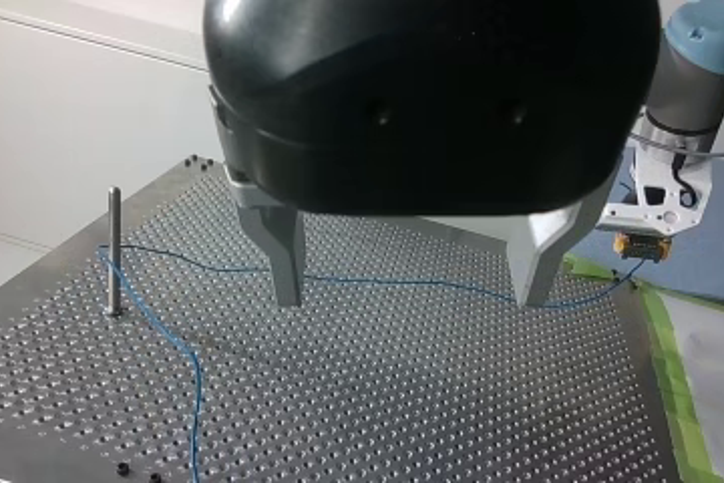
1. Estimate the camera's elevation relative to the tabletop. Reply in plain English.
The camera is at 18.2 in.
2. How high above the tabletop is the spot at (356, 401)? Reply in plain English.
It's 0.0 in up.
